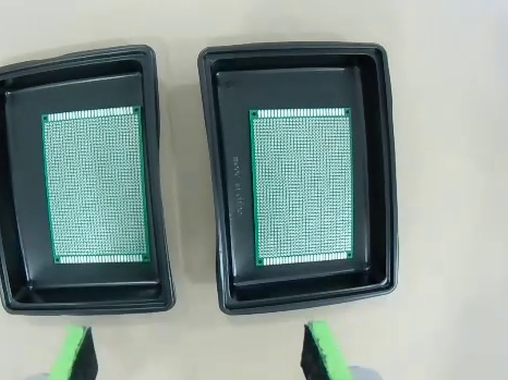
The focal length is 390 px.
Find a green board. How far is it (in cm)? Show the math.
Location: (301, 146)
Edge pixels: (300, 109), (306, 261)
Size in pixels = sqrt((306 - 300)^2 + (261 - 109)^2) = 152 px
True size ≈ 12.0 cm
Depth = focal length * true size / size in pixels = 390 * 12.0 / 152 = 30.8 cm
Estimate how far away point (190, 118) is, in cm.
28.9
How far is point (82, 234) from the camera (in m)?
0.30
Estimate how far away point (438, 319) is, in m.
0.31
